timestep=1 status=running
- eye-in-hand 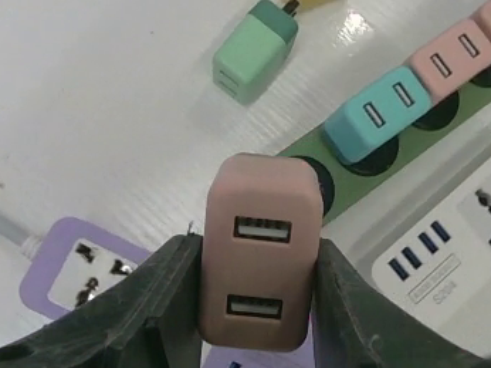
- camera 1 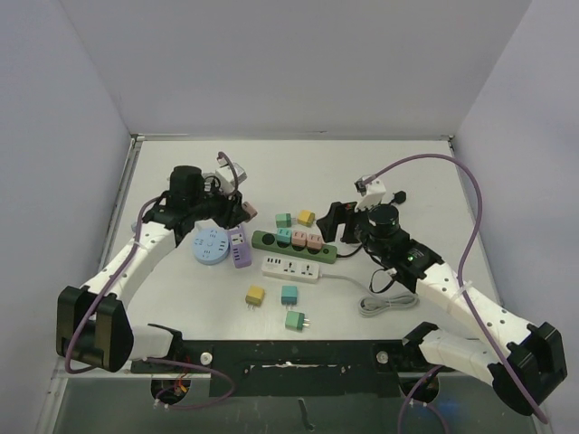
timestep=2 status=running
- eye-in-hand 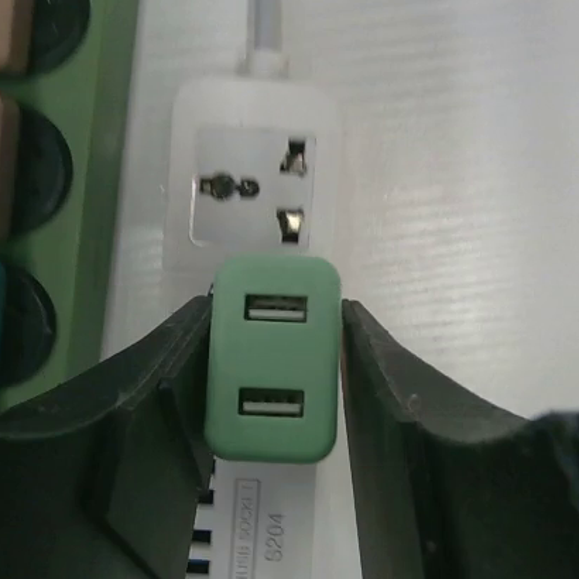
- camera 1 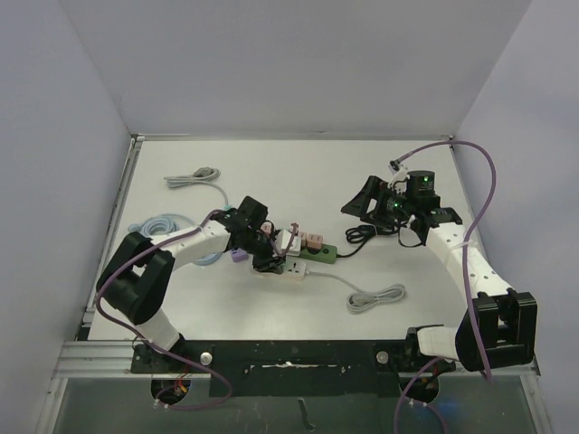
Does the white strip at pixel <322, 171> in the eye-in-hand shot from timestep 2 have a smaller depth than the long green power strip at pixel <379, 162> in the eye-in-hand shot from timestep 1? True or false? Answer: true
